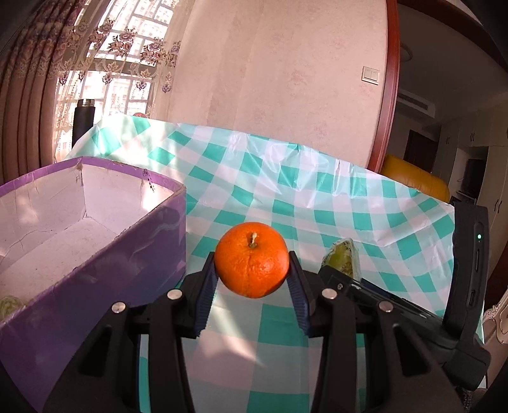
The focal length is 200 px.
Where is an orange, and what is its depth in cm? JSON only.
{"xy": [251, 258], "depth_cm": 9.9}
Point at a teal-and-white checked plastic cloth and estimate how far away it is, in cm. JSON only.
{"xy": [251, 362], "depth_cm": 14.5}
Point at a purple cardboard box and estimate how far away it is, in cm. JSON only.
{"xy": [92, 233], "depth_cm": 24.4}
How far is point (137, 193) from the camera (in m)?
0.233
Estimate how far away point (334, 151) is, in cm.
87.4
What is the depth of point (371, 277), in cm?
29.7
